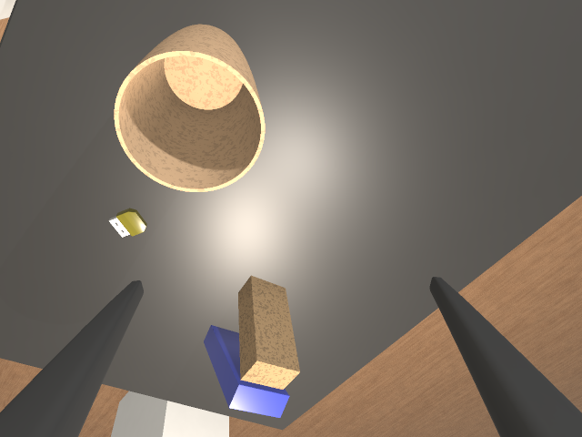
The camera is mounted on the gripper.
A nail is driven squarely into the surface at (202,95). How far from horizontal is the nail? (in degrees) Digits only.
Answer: 90
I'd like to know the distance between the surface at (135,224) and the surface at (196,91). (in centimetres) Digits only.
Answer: 17.4
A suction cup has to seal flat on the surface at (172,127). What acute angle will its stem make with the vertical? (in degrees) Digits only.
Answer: 88
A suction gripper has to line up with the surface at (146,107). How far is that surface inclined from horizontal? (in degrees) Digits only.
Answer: 88
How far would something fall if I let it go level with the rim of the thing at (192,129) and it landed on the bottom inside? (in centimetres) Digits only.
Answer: 14.9
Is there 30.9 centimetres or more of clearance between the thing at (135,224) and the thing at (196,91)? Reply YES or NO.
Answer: NO
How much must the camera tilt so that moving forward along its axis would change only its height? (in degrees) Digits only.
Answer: 35
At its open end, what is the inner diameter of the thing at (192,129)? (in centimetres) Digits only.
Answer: 8.5
